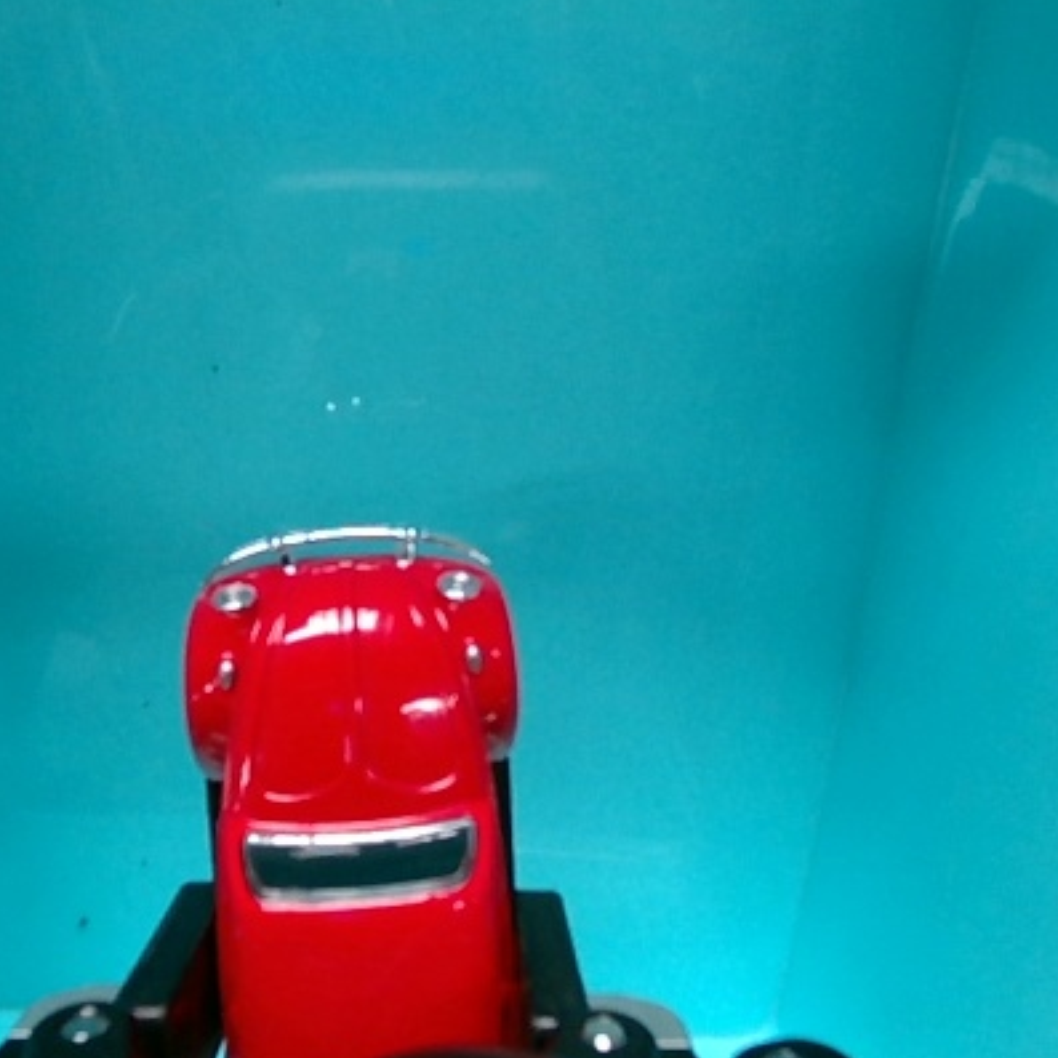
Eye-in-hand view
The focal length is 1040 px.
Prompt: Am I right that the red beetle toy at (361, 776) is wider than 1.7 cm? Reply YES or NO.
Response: YES

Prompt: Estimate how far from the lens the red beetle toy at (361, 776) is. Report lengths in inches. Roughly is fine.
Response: 5 in

